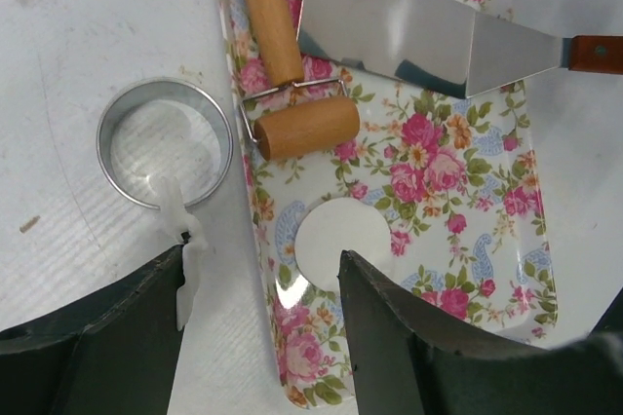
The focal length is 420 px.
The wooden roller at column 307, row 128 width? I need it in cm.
3 cm
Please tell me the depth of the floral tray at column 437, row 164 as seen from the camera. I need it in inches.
12 in
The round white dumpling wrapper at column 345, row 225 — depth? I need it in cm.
27 cm
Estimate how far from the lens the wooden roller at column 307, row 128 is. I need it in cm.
25 cm
